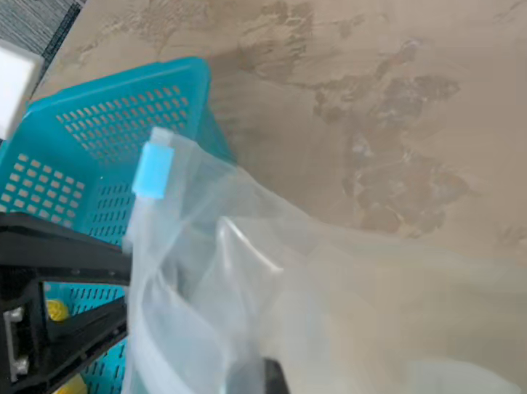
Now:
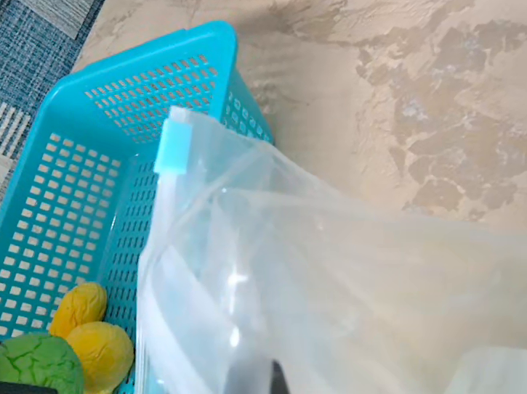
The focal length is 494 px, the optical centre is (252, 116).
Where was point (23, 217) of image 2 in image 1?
out of view
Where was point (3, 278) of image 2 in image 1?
out of view
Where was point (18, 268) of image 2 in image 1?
out of view
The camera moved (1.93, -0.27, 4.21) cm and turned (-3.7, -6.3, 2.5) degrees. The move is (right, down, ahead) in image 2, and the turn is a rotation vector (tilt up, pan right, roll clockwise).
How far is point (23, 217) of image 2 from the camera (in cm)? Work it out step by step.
Same point in image 1: out of view, so can't triangulate
Estimated depth ≈ 45.5 cm
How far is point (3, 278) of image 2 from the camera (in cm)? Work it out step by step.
Same point in image 1: out of view, so can't triangulate
Estimated depth ≈ 43.3 cm
